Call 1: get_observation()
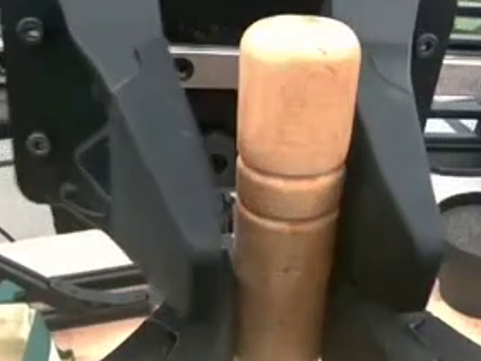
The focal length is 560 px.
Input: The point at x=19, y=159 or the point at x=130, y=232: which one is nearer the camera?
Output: the point at x=130, y=232
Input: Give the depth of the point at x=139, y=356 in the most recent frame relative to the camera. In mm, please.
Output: 63 mm
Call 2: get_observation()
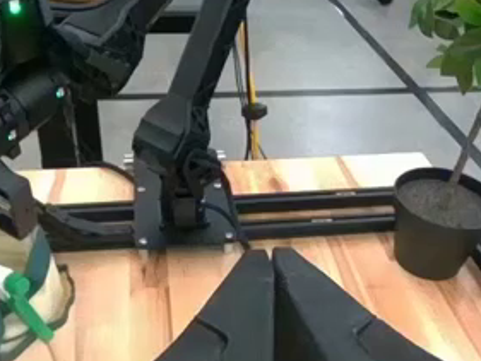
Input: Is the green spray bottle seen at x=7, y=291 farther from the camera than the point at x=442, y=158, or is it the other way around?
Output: the point at x=442, y=158
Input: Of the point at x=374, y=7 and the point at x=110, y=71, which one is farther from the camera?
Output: the point at x=374, y=7
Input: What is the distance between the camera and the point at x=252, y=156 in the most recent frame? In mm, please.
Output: 1396 mm
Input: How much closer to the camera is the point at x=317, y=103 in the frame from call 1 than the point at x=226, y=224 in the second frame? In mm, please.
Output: 624 mm
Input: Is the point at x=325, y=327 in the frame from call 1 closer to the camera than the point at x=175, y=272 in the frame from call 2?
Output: yep
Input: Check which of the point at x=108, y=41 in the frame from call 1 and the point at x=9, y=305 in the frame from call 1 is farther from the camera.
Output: the point at x=9, y=305 in the frame from call 1
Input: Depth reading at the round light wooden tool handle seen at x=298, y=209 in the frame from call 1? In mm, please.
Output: 87 mm
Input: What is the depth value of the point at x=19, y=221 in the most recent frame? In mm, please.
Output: 381 mm
